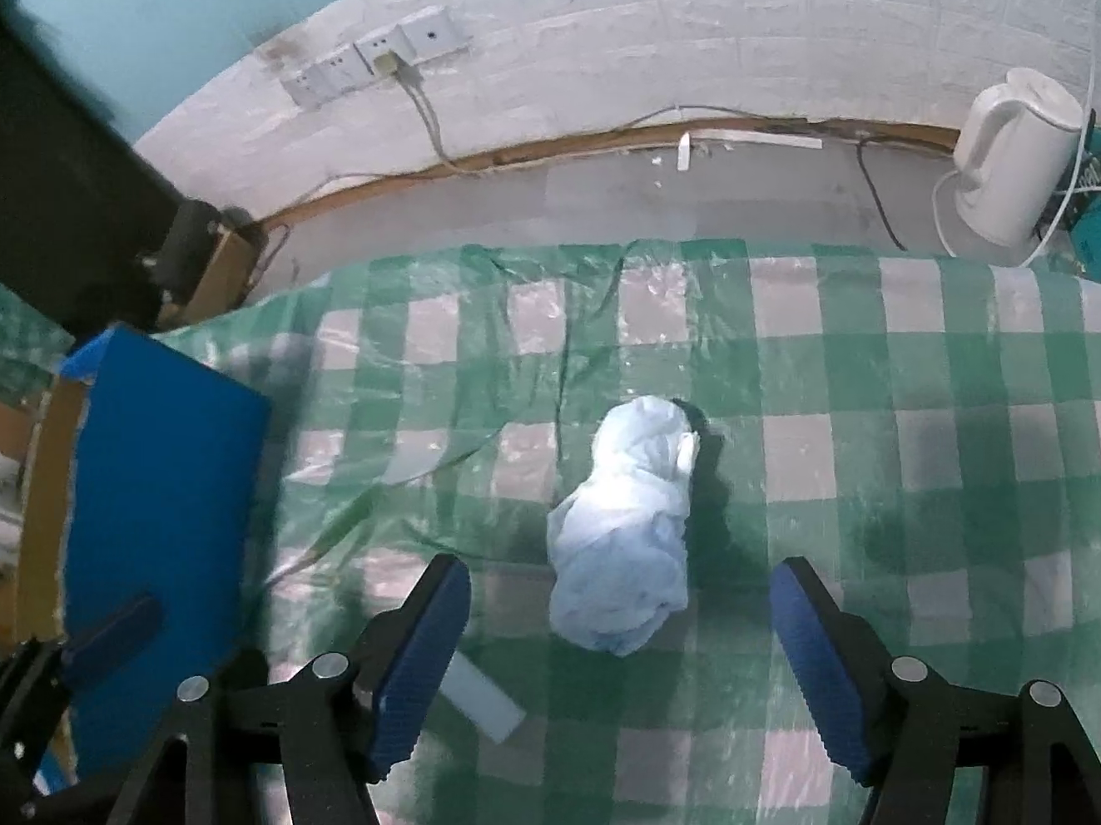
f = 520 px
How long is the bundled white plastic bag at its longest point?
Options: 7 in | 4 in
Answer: 4 in
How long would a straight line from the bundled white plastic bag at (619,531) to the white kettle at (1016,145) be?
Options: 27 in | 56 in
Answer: 27 in
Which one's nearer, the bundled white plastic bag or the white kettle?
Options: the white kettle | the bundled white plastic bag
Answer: the bundled white plastic bag
